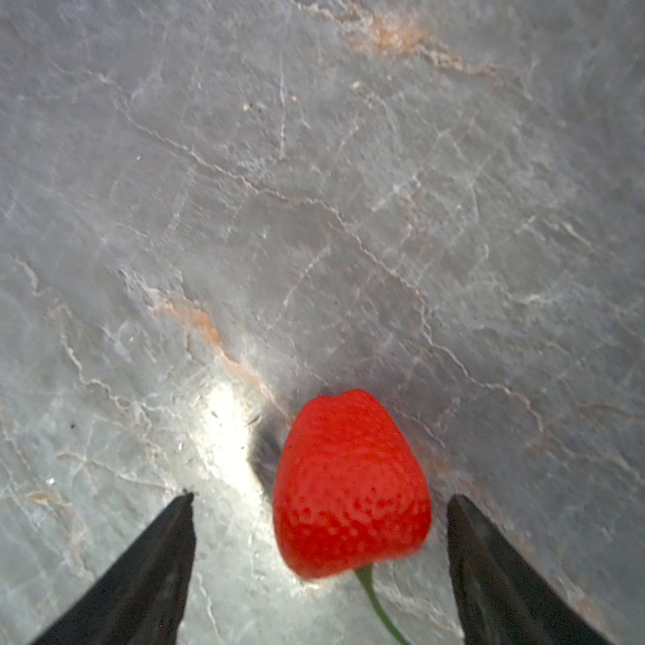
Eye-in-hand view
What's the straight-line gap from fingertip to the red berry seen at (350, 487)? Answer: About 2.1 centimetres from the red berry seen at (350, 487).
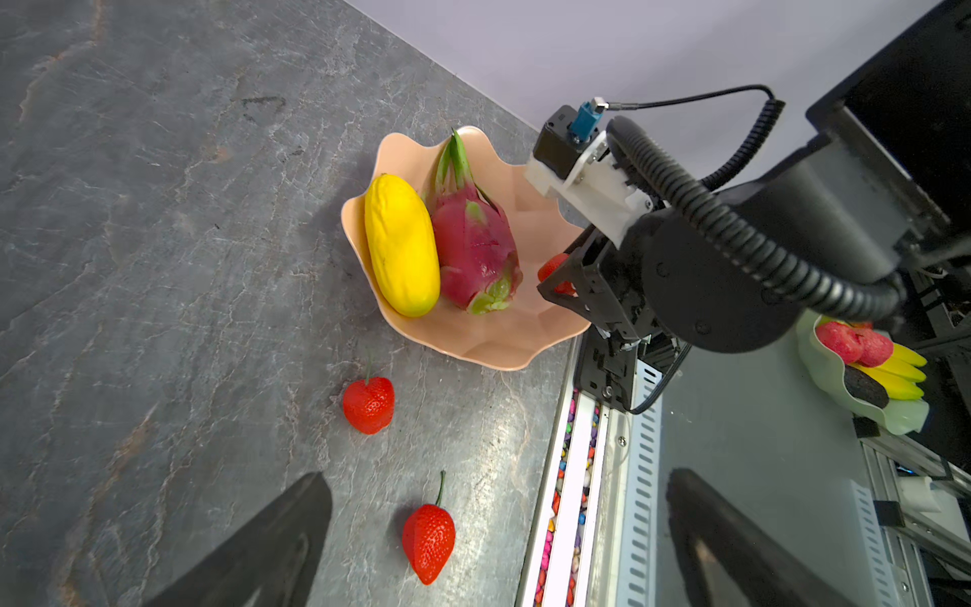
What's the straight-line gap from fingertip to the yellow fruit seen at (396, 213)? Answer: About 21.2 centimetres from the yellow fruit seen at (396, 213).
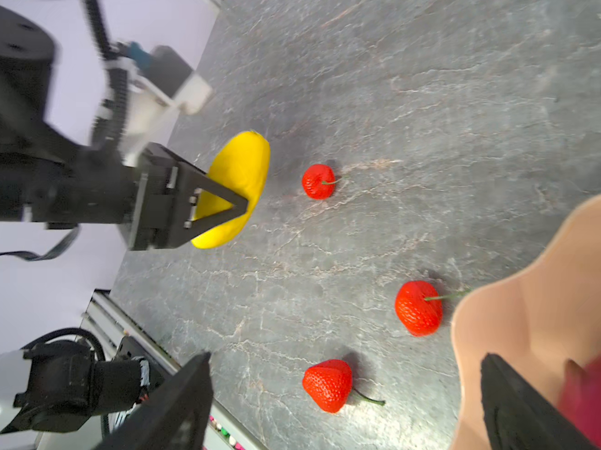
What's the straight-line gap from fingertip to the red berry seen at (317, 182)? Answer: About 26.3 centimetres from the red berry seen at (317, 182).
